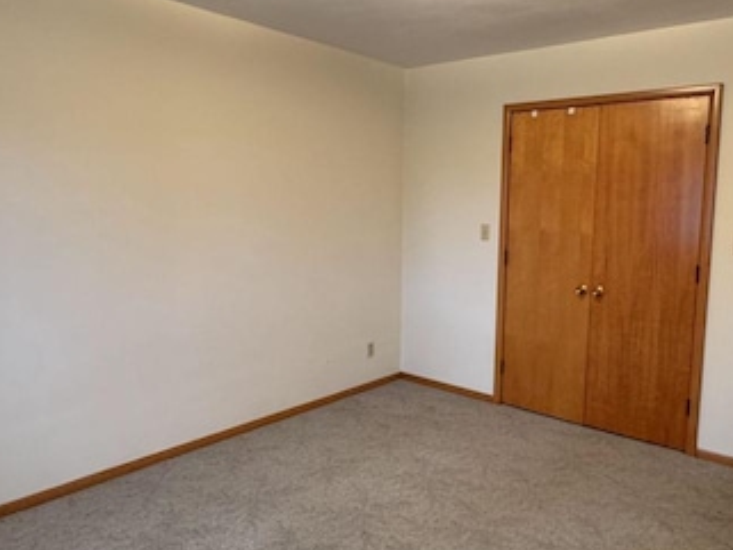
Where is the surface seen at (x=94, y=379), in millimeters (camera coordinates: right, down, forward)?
(-1309, 508, 3064)

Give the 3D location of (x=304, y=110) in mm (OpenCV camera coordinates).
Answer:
(-369, -1054, 3796)

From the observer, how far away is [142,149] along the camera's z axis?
3086 millimetres

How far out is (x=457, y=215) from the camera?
4.26 meters

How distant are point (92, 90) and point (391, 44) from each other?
179 centimetres

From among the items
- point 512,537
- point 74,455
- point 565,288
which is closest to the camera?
point 512,537

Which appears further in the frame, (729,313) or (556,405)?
(556,405)

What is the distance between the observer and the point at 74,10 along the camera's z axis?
9.15 feet

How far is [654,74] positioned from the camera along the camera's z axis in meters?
3.22

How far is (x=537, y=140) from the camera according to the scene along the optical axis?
376cm

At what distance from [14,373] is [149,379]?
25.3 inches

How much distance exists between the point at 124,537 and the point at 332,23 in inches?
108

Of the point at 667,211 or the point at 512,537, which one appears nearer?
the point at 512,537

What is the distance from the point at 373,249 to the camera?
4.39 meters

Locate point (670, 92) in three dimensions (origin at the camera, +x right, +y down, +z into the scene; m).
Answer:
(1.71, -1.03, 3.14)

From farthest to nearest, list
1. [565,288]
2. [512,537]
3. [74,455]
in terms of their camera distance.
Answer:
[565,288] → [74,455] → [512,537]

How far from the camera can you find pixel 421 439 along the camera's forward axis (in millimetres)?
3583

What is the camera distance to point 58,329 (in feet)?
9.54

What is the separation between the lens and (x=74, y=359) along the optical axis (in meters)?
2.98

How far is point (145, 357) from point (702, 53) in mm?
3398

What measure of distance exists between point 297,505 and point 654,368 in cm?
215

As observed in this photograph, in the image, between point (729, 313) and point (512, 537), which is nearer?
point (512, 537)

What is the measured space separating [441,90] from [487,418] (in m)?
2.34
